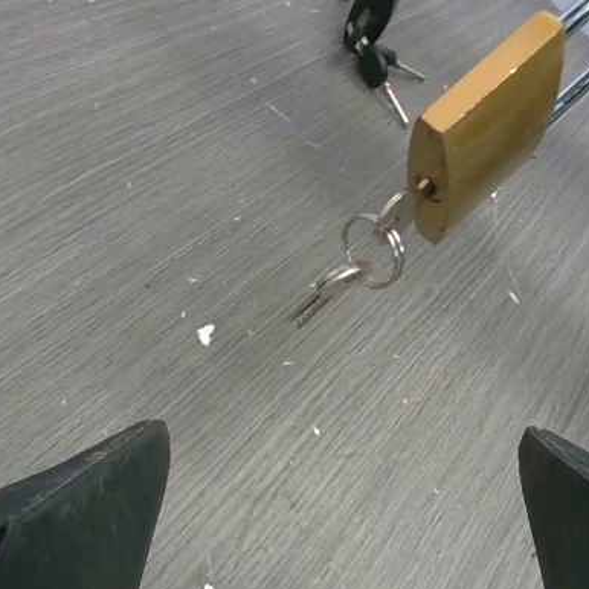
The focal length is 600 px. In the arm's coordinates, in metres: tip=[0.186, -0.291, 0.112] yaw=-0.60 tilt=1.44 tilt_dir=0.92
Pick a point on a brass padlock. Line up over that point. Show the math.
Brass padlock: at (489, 122)
Spot straight below the gripper: (243, 536)
Offset right in the picture ≈ 0.019 m
Offset up in the picture ≈ 0.071 m
Picture right, in the arm's axes = (cos(yaw), sin(yaw)) = (cos(-0.60), sin(-0.60)) = (0.825, -0.565)
Picture up, in the arm's axes = (-sin(yaw), cos(yaw)) = (0.565, 0.825)
Move = offset right × picture right + offset up × picture up = 0.019 × (0.825, -0.565) + 0.071 × (0.565, 0.825) = (0.056, 0.048) m
Goal = tip + move = (0.186, -0.291) + (0.056, 0.048) = (0.242, -0.243) m
Distance to move = √(0.056² + 0.048²) = 0.074 m
Lined up before moving (within 0.02 m)? 0.074 ≥ 0.02, so no
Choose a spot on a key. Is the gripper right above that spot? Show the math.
Key: at (373, 67)
Spot straight below the gripper: (243, 536)
Offset right in the picture ≈ 0.045 m
Offset up in the picture ≈ 0.290 m
Picture right, in the arm's axes = (cos(yaw), sin(yaw)) = (cos(-0.60), sin(-0.60)) = (0.825, -0.565)
Picture up, in the arm's axes = (-sin(yaw), cos(yaw)) = (0.565, 0.825)
Move = offset right × picture right + offset up × picture up = 0.045 × (0.825, -0.565) + 0.290 × (0.565, 0.825) = (0.201, 0.214) m
Goal = tip + move = (0.186, -0.291) + (0.201, 0.214) = (0.387, -0.077) m
Distance to move = √(0.201² + 0.214²) = 0.294 m
Lined up (within 0.02 m)? 0.294 ≥ 0.02, so no
